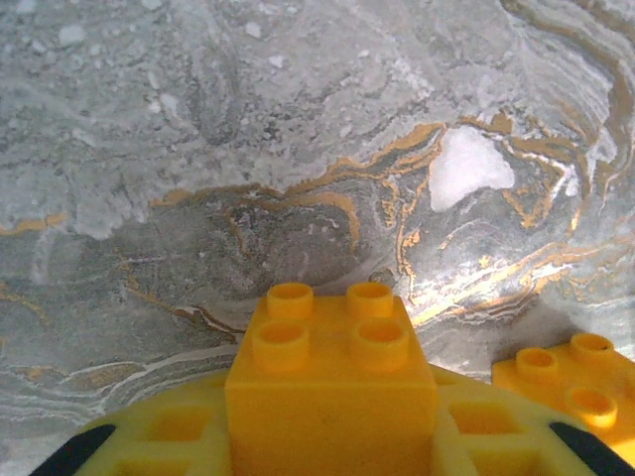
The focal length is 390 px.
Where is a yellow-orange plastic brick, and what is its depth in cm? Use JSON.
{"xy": [578, 377], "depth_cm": 9.2}
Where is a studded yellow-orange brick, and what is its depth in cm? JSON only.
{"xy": [331, 387], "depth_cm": 6.2}
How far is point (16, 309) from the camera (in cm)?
7.8
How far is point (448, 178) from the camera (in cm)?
8.8
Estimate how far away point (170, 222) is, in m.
0.08
